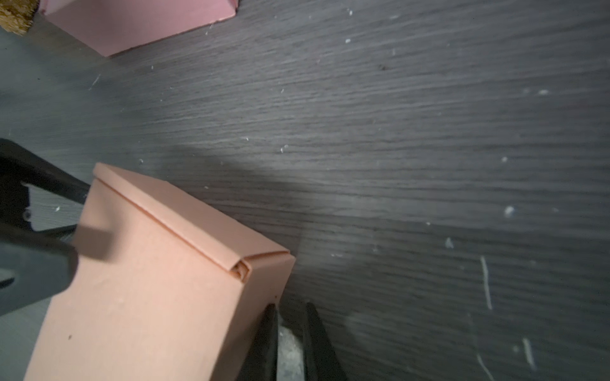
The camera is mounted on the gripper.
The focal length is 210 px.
Query: Let me know the depth of the box @ (148, 280). In millimeters, please. No need to be exact.
Result: About 85 mm from the camera.
Query: Tell me how far into the scene point (221, 241) sits, measured from the camera. In millimeters, please. No need to be exact.
Result: 79 mm or so.
Query: How far is point (221, 213) from where the picture was taken? In millimeters, please. No need to be exact.
Result: Maybe 121 mm.
